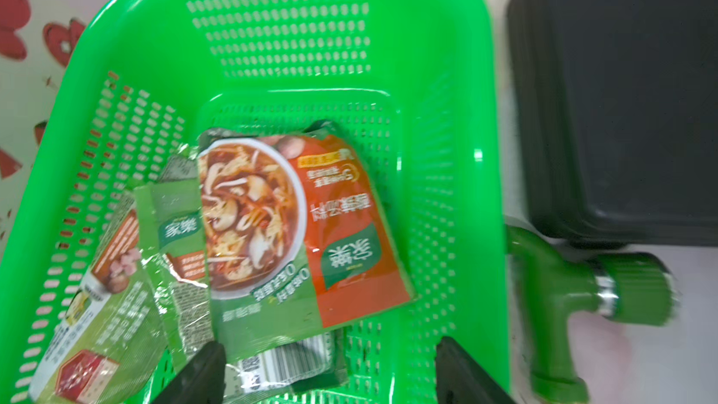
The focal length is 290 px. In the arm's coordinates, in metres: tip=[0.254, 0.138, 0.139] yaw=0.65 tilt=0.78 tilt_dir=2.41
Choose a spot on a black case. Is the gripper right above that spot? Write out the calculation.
Black case: at (631, 93)
Where the gripper would land: (354, 321)
Error right in the image: about 0.154 m
Error up in the image: about 0.113 m
Image right, in the arm's axes = (cos(yaw), sin(yaw)) = (cos(0.65), sin(0.65)) = (0.796, 0.605)
Image up, in the arm's axes = (-sin(yaw), cos(yaw)) = (-0.605, 0.796)
Move = error right * image right + error up * image up = 0.154 * (0.796, 0.605) + 0.113 * (-0.605, 0.796) = (0.054, 0.183) m
New position = tip + move = (0.254, 0.138) + (0.054, 0.183) = (0.308, 0.321) m
Distance to move = sqrt(0.054^2 + 0.183^2) = 0.191 m
Lined up (within 0.02 m)? 0.191 >= 0.02, so no
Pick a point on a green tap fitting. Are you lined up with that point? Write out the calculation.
Green tap fitting: at (564, 294)
Where the gripper would land: (354, 321)
Error right in the image: about 0.127 m
Error up in the image: about 0.017 m
Image right, in the arm's axes = (cos(yaw), sin(yaw)) = (cos(0.65), sin(0.65)) = (0.796, 0.605)
Image up, in the arm's axes = (-sin(yaw), cos(yaw)) = (-0.605, 0.796)
Move = error right * image right + error up * image up = 0.127 * (0.796, 0.605) + 0.017 * (-0.605, 0.796) = (0.091, 0.090) m
New position = tip + move = (0.254, 0.138) + (0.091, 0.090) = (0.345, 0.228) m
Distance to move = sqrt(0.091^2 + 0.090^2) = 0.128 m
Lined up (within 0.02 m)? 0.128 >= 0.02, so no
